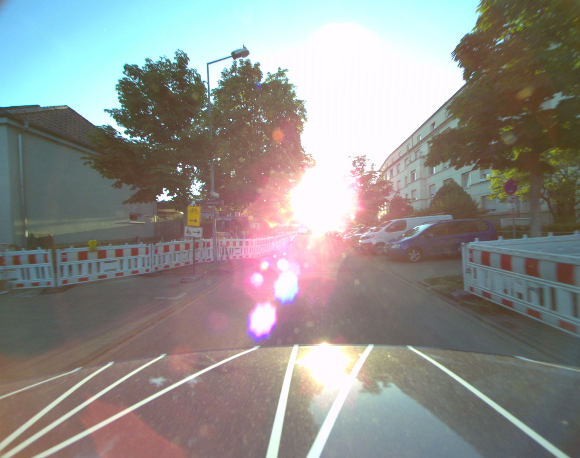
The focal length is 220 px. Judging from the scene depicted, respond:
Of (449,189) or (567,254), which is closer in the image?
(567,254)

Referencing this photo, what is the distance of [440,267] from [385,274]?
86.4 inches

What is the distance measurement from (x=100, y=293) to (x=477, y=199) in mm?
23049

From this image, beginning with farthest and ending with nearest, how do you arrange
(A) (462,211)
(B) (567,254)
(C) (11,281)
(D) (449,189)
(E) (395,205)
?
(E) (395,205)
(D) (449,189)
(A) (462,211)
(C) (11,281)
(B) (567,254)

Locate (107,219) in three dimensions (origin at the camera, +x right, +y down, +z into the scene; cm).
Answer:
(-1061, -53, 1326)

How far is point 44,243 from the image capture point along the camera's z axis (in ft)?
32.8

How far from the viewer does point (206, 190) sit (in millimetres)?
21311

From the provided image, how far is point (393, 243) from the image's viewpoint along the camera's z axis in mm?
9190

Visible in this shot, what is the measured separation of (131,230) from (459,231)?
18502 mm

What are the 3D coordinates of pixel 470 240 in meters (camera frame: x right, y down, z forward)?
(7.05, 0.45, 8.38)

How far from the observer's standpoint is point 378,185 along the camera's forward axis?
676 inches

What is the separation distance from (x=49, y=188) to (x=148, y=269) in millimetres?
6335

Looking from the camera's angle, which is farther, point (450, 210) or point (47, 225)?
point (450, 210)

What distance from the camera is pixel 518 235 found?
10.3 meters

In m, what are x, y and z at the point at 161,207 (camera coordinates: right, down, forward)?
(-10.77, -1.81, 19.02)

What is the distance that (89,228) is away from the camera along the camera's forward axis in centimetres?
1219

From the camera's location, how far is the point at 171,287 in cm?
679

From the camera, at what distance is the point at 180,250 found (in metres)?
8.40

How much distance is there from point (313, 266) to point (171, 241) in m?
11.4

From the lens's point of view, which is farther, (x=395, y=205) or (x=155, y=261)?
(x=395, y=205)

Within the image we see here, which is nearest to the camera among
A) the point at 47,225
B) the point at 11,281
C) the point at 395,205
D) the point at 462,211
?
the point at 11,281

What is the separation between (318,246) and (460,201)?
12.0 metres

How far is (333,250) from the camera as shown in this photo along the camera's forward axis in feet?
50.6
